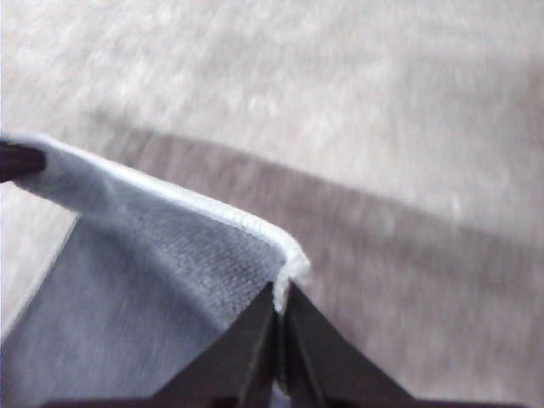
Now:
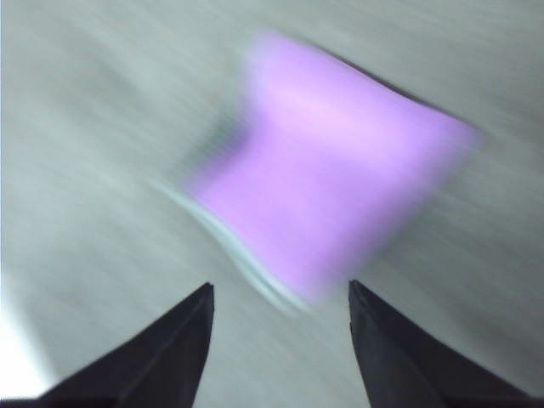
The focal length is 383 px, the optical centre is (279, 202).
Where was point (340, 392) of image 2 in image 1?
out of view
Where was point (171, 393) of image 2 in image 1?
on the gripper
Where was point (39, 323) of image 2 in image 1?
out of view
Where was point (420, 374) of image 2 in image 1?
on the gripper
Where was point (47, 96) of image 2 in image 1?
out of view
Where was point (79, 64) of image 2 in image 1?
out of view
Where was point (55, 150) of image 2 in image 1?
out of view
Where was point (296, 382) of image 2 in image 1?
out of view
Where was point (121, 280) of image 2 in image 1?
out of view
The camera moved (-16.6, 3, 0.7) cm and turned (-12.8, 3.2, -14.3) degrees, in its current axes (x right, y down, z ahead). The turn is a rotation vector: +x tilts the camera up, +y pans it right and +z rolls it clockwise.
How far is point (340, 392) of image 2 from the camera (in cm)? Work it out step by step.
Match in image 1: out of view, so can't triangulate
Depth by eye ≈ 19.9 cm
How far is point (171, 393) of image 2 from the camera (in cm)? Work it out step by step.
Match in image 1: it moves with the camera, so can't triangulate
Depth by eye ≈ 8.6 cm
